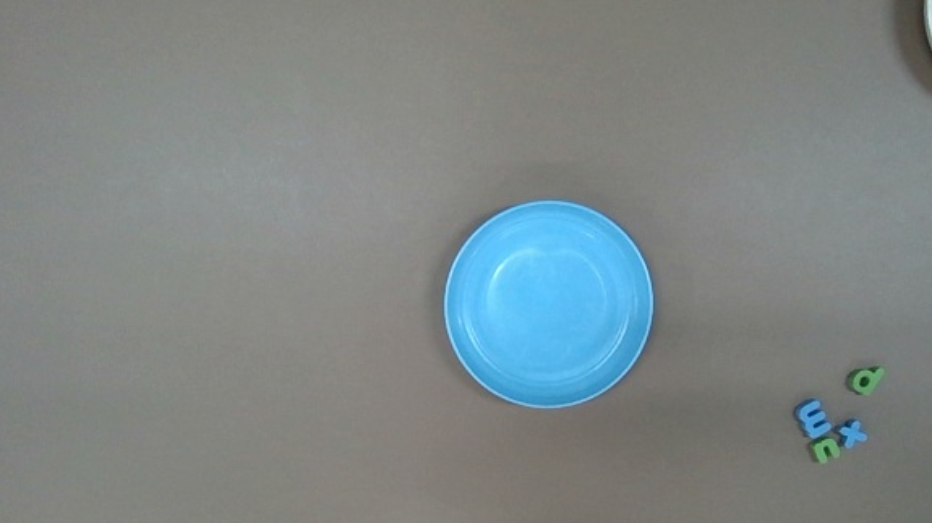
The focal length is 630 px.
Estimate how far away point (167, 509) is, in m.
0.649
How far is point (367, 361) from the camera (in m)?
0.633
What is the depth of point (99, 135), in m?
0.598
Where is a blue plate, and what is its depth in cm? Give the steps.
Position in the image: (550, 290)
Endpoints: (444, 304), (652, 304)
Size in pixels = 652 - 444 = 208 px
True size ≈ 19.9 cm
Depth = focal length × true size / size in pixels = 630 × 19.9 / 208 = 60.3 cm
